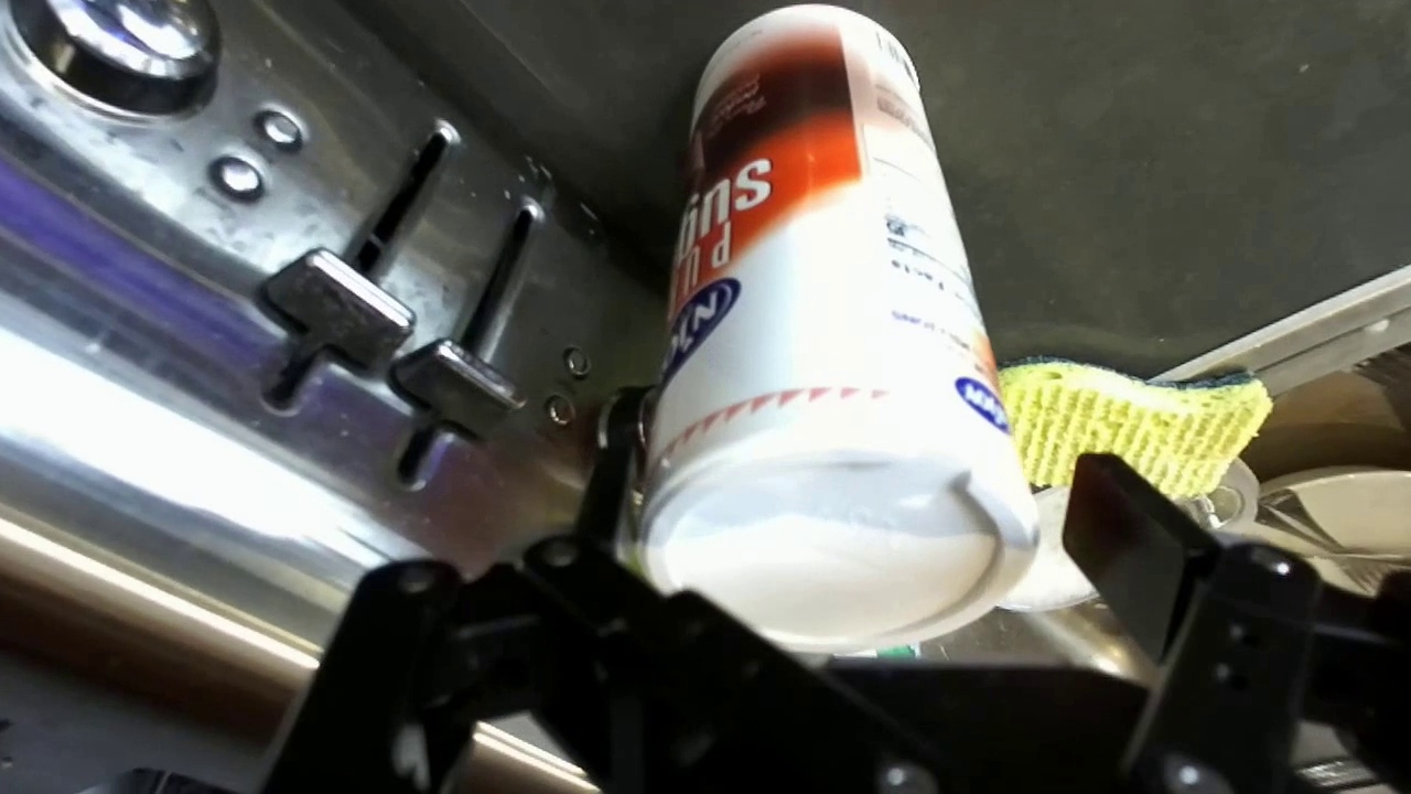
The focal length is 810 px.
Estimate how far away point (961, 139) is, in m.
0.289
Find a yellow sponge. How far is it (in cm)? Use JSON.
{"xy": [1177, 428], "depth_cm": 35.5}
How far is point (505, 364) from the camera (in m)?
0.225
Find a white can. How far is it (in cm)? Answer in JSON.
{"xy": [840, 516], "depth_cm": 14.9}
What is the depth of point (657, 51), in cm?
27.3
